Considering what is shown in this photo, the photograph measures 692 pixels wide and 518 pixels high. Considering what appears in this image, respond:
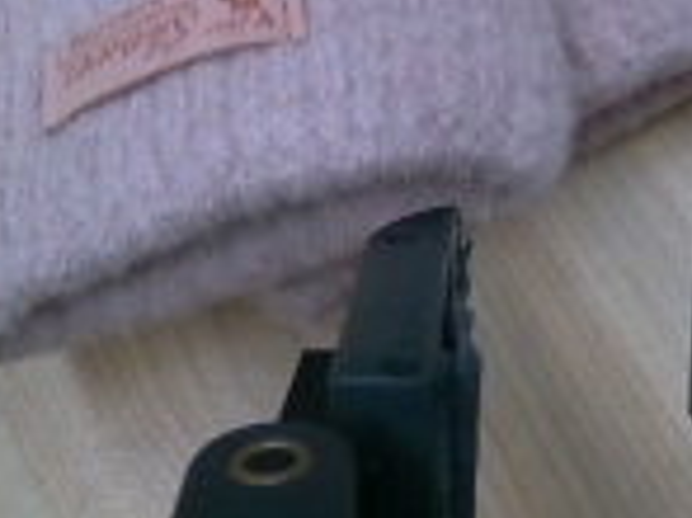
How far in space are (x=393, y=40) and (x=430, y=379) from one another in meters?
0.052

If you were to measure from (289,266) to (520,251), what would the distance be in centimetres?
3.5

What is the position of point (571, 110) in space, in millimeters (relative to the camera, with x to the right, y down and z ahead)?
(28, -18, 124)

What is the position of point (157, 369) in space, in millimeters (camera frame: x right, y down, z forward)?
(-24, 15, 142)

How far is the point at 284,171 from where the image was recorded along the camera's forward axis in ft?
0.351

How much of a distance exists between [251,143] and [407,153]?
0.016 meters

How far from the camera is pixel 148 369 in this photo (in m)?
0.142

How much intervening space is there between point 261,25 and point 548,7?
35 millimetres

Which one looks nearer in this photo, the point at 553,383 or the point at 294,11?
the point at 294,11

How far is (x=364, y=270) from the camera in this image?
0.085m

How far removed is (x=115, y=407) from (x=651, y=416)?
71mm

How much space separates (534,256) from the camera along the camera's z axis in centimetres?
13.8

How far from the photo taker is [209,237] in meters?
0.115

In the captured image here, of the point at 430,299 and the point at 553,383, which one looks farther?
the point at 553,383

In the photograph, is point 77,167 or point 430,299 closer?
point 430,299

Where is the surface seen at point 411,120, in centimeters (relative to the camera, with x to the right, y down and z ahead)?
(0.7, -1.5, 10.8)

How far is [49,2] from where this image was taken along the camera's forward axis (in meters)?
0.123

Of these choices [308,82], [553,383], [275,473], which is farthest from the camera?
[553,383]

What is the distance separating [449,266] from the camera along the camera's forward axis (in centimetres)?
8.7

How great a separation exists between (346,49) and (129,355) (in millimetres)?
56

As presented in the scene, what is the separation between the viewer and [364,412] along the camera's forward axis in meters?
0.071

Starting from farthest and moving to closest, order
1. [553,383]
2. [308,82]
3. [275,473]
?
[553,383], [308,82], [275,473]

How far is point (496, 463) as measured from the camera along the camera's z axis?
13.3cm
